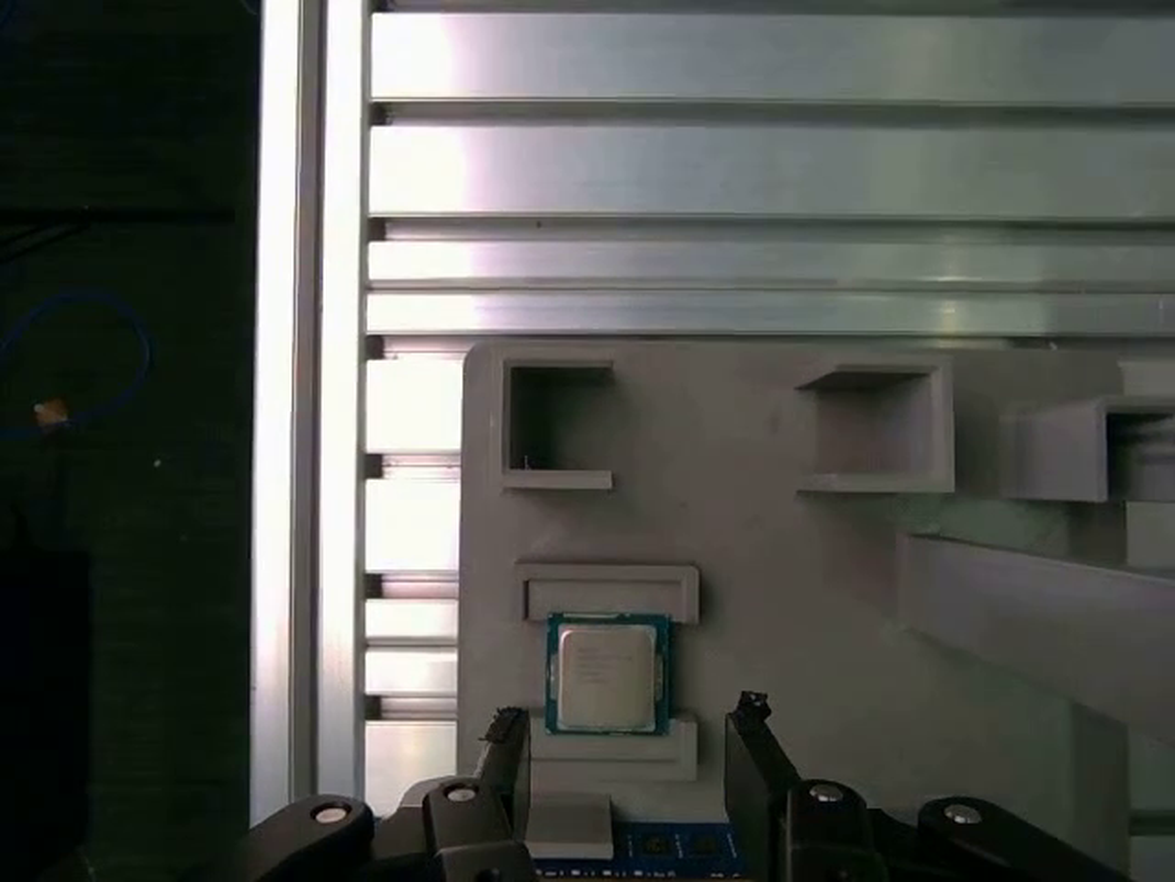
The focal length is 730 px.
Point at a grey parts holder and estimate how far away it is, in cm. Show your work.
Position in the image: (1091, 454)
Opposite edges: (1088, 401), (1088, 500)
Span in the image = 500 - 401 = 99 px
Actual span ≈ 2.8 cm
Depth = focal length * actual span / span in the image = 730 * 2.8 / 99 = 20.6 cm
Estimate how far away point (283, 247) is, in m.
0.245
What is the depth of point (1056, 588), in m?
0.160
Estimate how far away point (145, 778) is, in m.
1.078
